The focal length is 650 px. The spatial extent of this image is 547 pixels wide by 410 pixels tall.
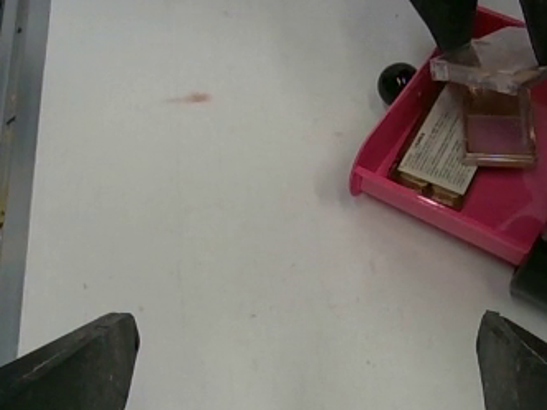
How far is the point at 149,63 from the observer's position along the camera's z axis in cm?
48.8

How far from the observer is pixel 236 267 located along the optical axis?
0.396 m

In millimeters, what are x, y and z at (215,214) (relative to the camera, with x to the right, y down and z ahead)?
(-36, 7, 416)

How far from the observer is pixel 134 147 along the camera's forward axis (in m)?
0.447

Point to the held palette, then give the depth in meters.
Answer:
(506, 60), 0.377 meters

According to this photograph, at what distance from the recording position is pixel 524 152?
394 mm

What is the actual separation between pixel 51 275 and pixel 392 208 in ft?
0.702

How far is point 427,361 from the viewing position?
0.358 m

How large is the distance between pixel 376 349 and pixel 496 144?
151mm

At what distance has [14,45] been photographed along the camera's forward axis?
0.508 m

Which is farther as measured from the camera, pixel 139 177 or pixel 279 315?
pixel 139 177

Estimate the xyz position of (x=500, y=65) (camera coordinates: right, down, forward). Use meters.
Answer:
(0.132, -0.081, 0.372)

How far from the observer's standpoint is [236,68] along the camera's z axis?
1.583 ft

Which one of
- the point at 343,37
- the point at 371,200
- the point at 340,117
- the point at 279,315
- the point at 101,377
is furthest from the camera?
the point at 343,37

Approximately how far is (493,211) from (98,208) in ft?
0.820

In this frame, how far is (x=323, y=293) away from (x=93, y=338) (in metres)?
0.266

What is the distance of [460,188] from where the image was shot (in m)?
0.394

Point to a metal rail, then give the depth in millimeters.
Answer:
(12, 102), 477 millimeters

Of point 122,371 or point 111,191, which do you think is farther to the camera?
point 111,191
